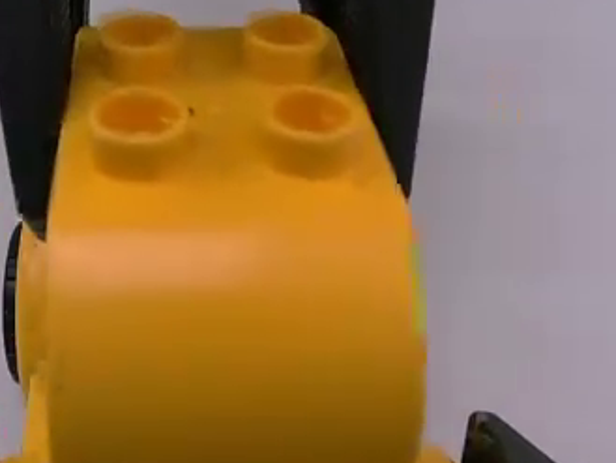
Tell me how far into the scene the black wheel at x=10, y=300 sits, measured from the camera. Measured from the camera, the black wheel at x=10, y=300 is 4.0 inches away.
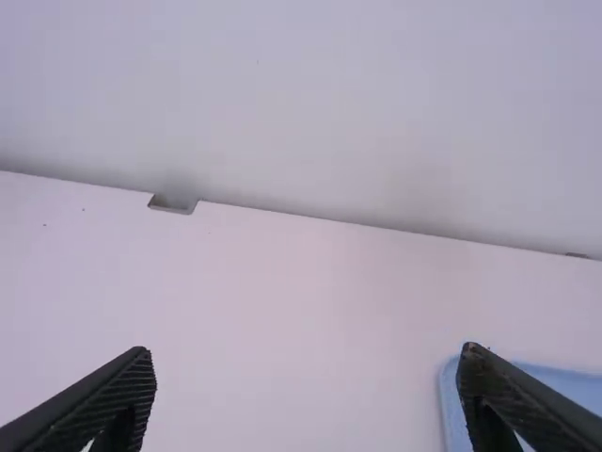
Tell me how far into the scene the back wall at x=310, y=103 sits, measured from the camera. Measured from the camera, the back wall at x=310, y=103 is 16.8 inches away.
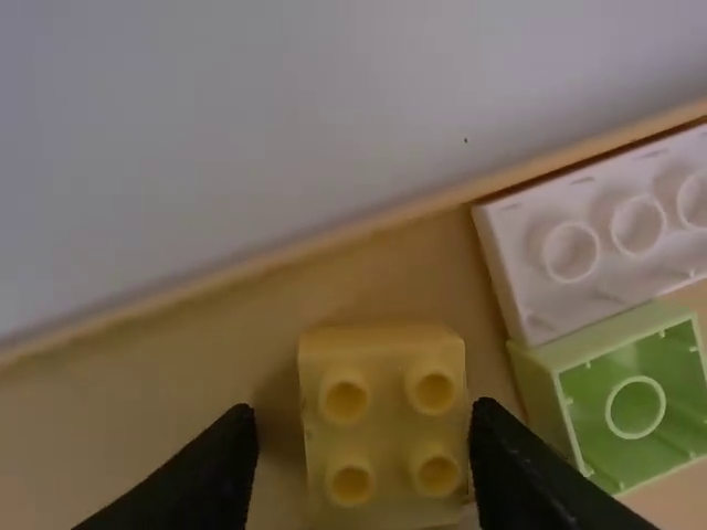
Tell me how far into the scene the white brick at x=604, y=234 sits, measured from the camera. Measured from the camera, the white brick at x=604, y=234 is 3.8 inches away.
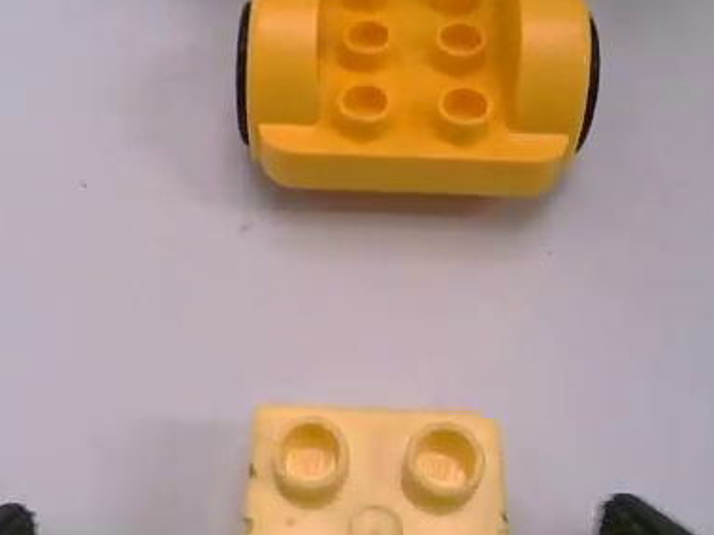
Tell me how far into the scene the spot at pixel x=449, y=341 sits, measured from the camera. Measured from the camera, the spot at pixel x=449, y=341 is 4.9 inches away.
